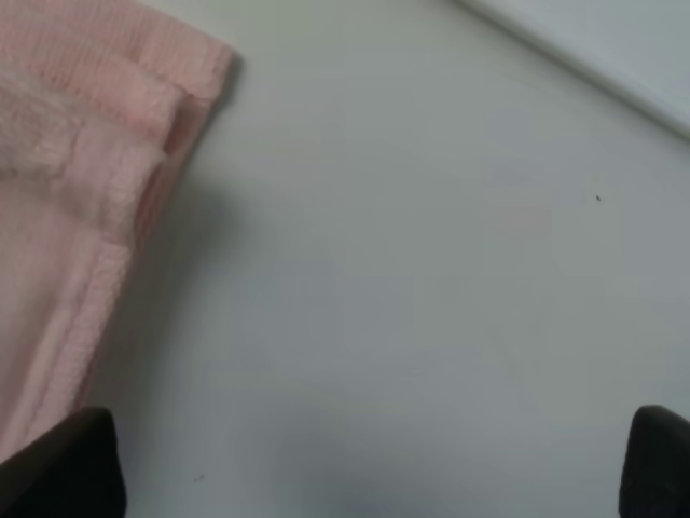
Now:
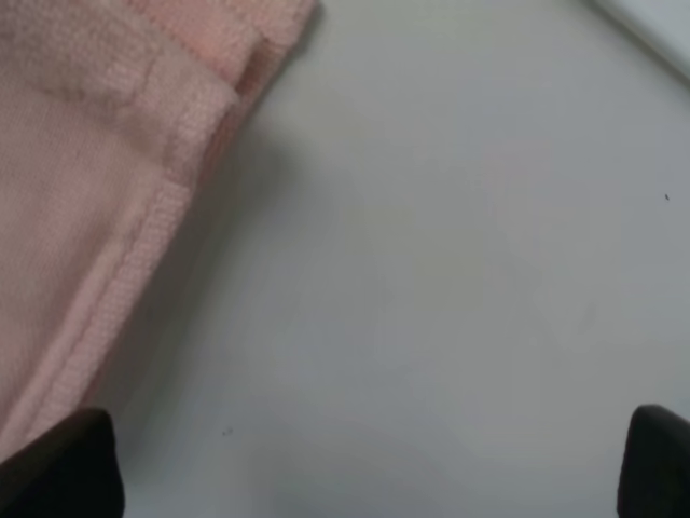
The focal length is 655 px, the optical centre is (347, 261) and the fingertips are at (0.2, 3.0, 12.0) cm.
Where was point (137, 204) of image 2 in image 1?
[80, 269]
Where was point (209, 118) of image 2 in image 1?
[136, 179]
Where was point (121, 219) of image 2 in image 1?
[66, 285]
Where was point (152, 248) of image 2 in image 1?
[99, 309]
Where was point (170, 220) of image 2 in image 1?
[114, 280]
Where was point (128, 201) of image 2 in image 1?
[71, 267]
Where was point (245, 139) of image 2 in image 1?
[182, 189]
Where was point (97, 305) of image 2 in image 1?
[53, 371]
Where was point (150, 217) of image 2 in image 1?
[94, 280]
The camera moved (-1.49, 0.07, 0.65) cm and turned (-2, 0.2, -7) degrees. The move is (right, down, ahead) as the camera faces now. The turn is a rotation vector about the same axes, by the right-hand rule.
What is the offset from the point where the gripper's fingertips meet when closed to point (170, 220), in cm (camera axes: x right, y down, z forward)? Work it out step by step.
Same point in image 1: (114, 280)
Lens distortion: small
Corrected for the turn = (114, 280) rotated by (2, -0.2, 7) degrees = (112, 228)
Parallax in x = 112 - 170 = -58 px
Pixels from centre = 112 - 347 = -235 px
Depth = (focal length × move right - pixels from centre × move ahead) / parallax = (655 × (-1.49) - (-235) × 0.65) / (-58) = (-975.95 - (-152.75)) / (-58) = -823.2 / (-58) = 14.2 cm
Right of the camera = (x - centre x) × depth / focal length = (170 - 347) × 14.2 / 655 = -3.8 cm
Down from the camera = (y - centre y) × depth / focal length = (220 - 261) × 14.2 / 655 = -0.9 cm
Offset = (right, down, depth) - fingertips = (-3.8, -0.9, 14.2) - (0.2, 3.0, 12.0) = (-4.0, -3.9, 2.2) cm
Is that point where the fingertips would close? no
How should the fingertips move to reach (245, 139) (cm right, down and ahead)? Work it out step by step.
Same point in image 1: (182, 189)
Lens distortion: small
Corrected for the turn = (182, 189) rotated by (2, -0.2, 7) degrees = (190, 146)
Parallax in x = 190 - 245 = -55 px
Pixels from centre = 190 - 347 = -157 px
Depth = (focal length × move right - pixels from centre × move ahead) / parallax = (655 × (-1.49) - (-157) × 0.65) / (-55) = (-975.95 - (-102.05)) / (-55) = -873.9 / (-55) = 15.9 cm
Right of the camera = (x - centre x) × depth / focal length = (245 - 347) × 15.9 / 655 = -2.5 cm
Down from the camera = (y - centre y) × depth / focal length = (139 - 261) × 15.9 / 655 = -3.0 cm
Offset = (right, down, depth) - fingertips = (-2.5, -3.0, 15.9) - (0.2, 3.0, 12.0) = (-2.7, -6.0, 3.9) cm
Is that point where the fingertips would close? no
